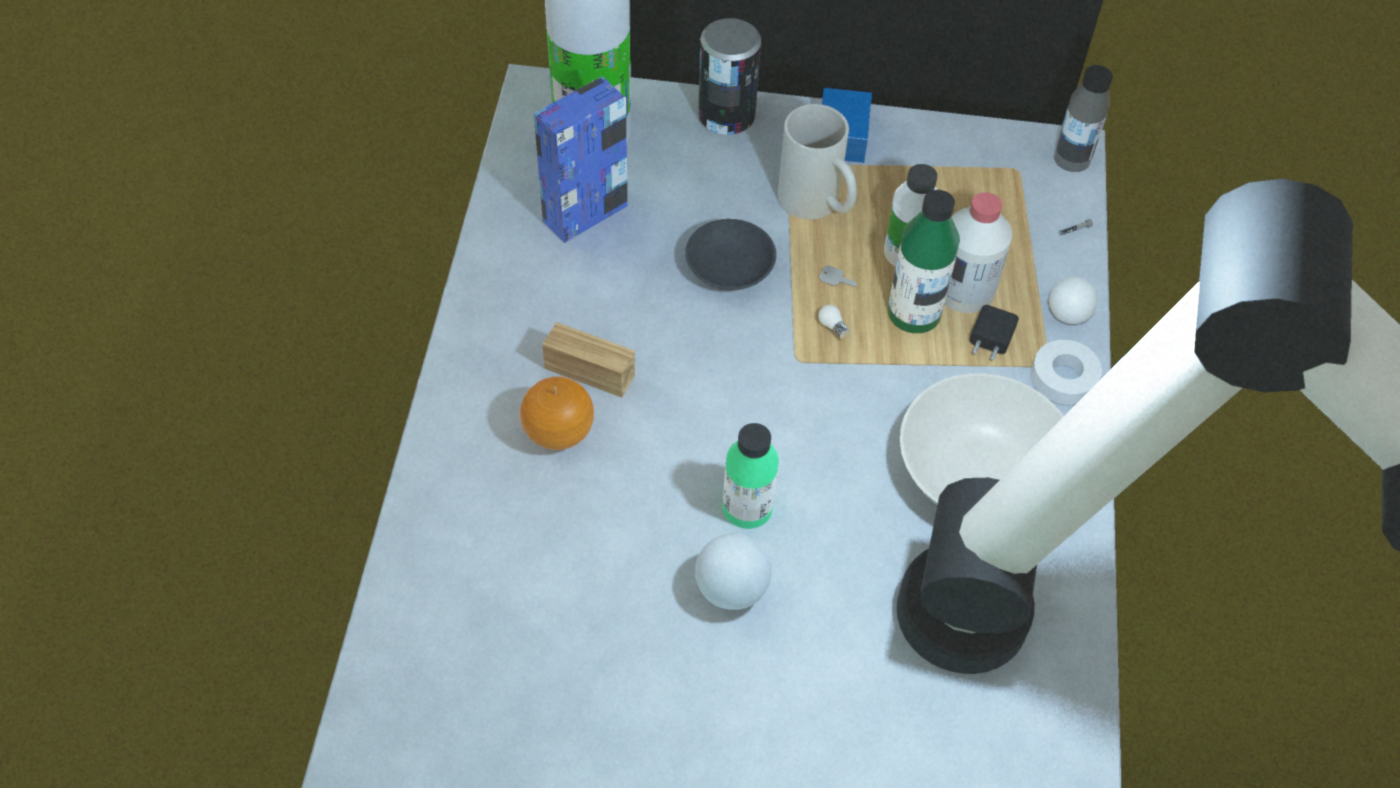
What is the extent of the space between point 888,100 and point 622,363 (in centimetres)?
80.1

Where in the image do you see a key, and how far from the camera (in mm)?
(834, 277), 1669 mm

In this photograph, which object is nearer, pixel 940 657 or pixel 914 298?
pixel 940 657

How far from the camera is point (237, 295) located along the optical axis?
8.077ft

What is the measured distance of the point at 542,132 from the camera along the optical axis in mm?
1582

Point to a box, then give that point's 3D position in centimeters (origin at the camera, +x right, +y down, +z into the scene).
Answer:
[582, 158], at (-12.1, -24.2, 161.1)

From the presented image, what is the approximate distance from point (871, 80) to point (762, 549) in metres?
0.940

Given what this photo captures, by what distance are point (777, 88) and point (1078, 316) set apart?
0.719m

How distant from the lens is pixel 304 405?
2.346 metres

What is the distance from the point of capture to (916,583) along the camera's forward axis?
56.21 inches

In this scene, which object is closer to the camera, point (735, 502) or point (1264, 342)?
point (1264, 342)

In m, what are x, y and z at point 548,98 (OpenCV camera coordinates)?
(-0.175, -0.342, 1.817)

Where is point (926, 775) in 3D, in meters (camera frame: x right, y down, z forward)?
(0.196, 0.331, 1.360)

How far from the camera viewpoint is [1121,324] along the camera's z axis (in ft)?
8.120

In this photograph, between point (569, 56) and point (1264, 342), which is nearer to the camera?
point (1264, 342)

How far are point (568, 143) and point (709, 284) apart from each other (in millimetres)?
206

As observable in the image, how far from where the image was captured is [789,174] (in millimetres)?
1677

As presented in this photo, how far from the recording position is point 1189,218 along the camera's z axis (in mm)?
2606

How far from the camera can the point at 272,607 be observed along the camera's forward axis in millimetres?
2154
